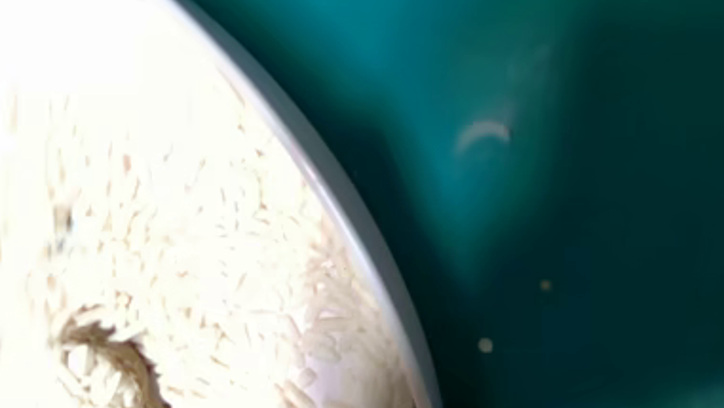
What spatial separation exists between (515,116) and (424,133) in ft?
0.042

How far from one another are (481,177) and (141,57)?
0.171 ft

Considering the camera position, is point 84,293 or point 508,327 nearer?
point 508,327

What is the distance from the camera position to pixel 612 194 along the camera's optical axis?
0.076m

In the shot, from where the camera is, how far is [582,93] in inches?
2.90

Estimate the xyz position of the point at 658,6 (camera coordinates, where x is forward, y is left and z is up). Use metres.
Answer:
(0.067, -0.034, 0.023)

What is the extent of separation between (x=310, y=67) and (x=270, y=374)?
0.153 feet

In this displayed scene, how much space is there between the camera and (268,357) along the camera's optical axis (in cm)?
9.6

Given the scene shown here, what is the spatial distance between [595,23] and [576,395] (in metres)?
0.052

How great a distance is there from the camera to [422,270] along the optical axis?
0.090 meters

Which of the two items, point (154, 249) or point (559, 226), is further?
point (154, 249)

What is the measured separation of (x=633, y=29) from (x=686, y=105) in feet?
0.036

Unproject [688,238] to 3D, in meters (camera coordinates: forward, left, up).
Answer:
(0.073, -0.041, -0.004)

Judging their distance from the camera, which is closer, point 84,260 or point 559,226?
point 559,226

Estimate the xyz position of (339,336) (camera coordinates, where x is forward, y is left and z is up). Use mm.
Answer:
(90, 3, -19)

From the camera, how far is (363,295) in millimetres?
86

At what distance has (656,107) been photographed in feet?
0.231

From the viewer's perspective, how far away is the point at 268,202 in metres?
0.090

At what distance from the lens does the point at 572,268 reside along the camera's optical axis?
81 millimetres

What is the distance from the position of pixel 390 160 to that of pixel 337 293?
0.020 meters

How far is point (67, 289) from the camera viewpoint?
0.109 meters
